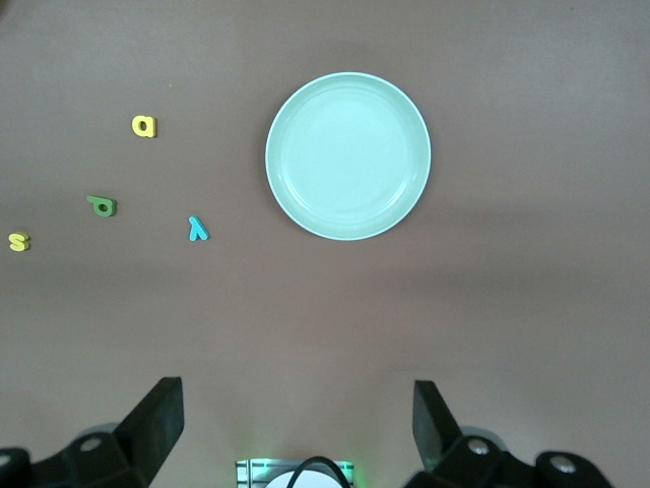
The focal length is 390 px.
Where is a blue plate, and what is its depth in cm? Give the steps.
Position in the image: (348, 144)
Edges: (348, 72), (348, 239)
Span in the image = 239 − 72 = 167 px
True span ≈ 19.8 cm
Depth = focal length × true span / span in the image = 390 × 19.8 / 167 = 46.2 cm
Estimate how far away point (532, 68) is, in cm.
46.6
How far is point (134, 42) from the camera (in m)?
0.450
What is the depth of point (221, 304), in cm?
55.9
